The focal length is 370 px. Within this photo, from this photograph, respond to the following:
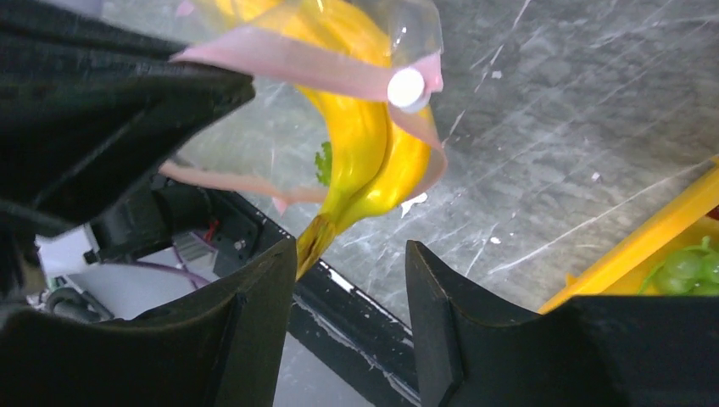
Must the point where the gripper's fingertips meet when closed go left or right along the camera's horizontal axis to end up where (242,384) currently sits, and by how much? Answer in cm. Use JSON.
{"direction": "left", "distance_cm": 2.2}

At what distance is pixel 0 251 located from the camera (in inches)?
4.29

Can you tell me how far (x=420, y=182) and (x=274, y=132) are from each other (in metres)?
0.245

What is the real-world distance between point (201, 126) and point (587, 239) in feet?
0.969

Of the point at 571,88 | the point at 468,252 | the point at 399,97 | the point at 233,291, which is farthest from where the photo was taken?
the point at 468,252

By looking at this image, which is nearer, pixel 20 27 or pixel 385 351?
pixel 20 27

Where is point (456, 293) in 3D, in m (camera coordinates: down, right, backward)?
(0.022, 0.021, -0.087)

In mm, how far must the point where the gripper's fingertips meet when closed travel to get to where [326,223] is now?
58

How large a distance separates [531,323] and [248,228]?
1.447ft

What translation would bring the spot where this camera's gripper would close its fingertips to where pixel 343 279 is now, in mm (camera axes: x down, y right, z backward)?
(69, -19, -266)

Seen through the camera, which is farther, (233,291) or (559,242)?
(559,242)

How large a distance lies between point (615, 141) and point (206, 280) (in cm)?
50.5

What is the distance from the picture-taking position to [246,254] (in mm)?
462

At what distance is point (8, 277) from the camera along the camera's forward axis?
0.354 feet

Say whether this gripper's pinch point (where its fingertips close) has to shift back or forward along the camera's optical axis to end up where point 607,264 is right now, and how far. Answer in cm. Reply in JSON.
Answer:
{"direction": "forward", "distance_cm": 9.3}

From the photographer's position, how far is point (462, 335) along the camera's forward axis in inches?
2.46

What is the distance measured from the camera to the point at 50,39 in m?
0.094

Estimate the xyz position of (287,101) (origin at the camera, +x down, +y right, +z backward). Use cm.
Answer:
(-10.8, -8.5, -39.7)

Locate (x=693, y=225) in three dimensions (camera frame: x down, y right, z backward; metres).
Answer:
(0.016, 0.226, -0.251)

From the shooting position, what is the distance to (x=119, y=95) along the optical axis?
0.352ft

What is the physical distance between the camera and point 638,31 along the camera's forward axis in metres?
0.255

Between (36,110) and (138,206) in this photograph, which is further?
(138,206)

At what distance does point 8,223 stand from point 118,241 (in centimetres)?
28.2

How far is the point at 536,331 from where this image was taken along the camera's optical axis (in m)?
0.041

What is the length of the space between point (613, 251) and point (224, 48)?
30.0 cm

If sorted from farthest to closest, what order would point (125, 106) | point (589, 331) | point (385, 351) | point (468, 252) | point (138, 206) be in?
1. point (385, 351)
2. point (138, 206)
3. point (468, 252)
4. point (125, 106)
5. point (589, 331)

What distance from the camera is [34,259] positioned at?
114mm
